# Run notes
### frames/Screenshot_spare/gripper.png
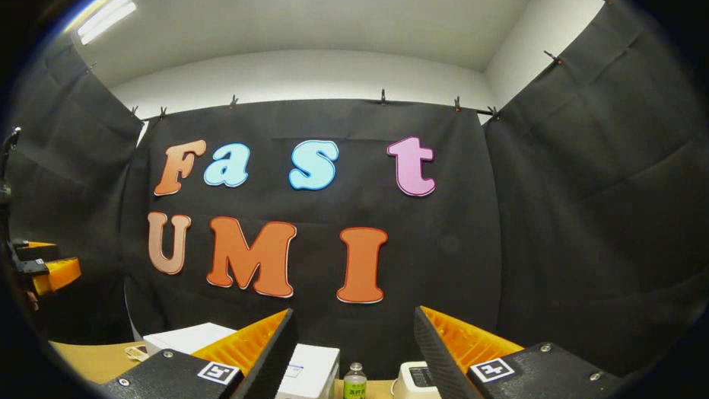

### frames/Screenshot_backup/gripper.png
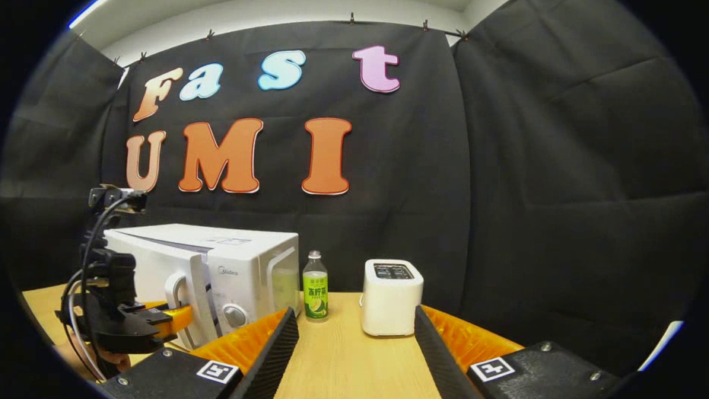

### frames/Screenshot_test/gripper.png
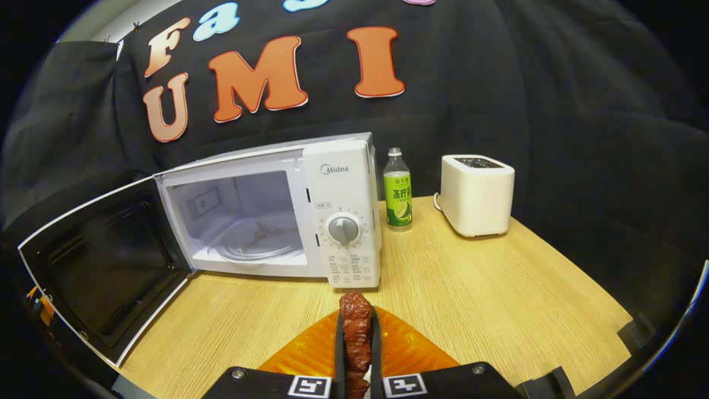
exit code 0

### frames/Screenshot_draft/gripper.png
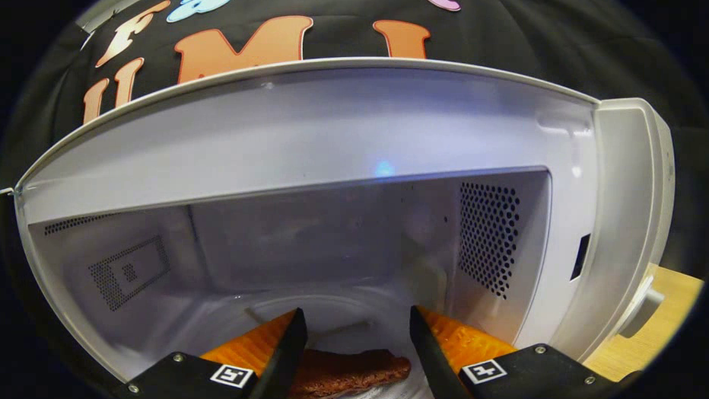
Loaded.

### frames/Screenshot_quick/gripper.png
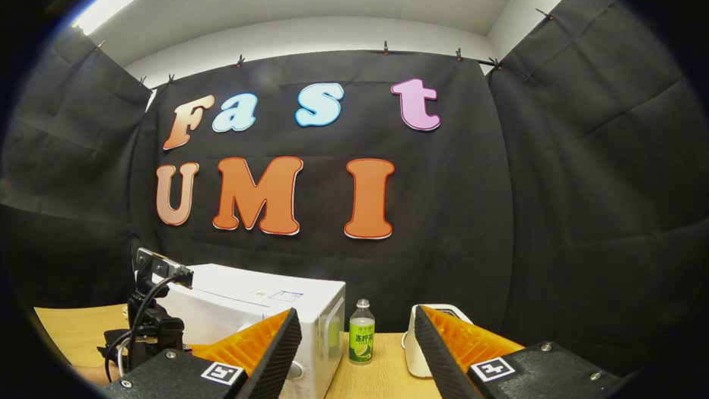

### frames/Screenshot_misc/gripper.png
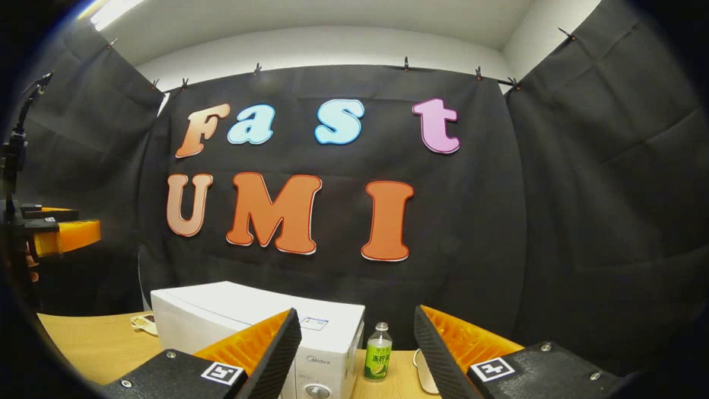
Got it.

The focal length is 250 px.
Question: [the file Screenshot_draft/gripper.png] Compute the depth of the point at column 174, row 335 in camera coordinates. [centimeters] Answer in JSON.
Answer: {"result_cm": 16.7}

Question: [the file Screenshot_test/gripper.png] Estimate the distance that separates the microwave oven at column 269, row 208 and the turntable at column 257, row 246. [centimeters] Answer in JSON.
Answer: {"result_cm": 19.4}

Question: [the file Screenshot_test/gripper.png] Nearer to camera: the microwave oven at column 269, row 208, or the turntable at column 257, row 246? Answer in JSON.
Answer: {"result": "turntable"}

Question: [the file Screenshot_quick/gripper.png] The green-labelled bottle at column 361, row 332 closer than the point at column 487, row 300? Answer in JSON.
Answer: {"result": true}

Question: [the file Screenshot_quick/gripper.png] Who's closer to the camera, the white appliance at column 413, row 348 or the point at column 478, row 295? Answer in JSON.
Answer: {"result": "white appliance at column 413, row 348"}

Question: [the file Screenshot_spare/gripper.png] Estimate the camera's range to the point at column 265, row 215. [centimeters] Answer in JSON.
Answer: {"result_cm": 82.7}

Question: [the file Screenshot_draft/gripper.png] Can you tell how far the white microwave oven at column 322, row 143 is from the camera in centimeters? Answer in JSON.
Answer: {"result_cm": 5.0}

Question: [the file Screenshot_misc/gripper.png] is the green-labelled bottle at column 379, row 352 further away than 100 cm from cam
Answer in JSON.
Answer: {"result": false}

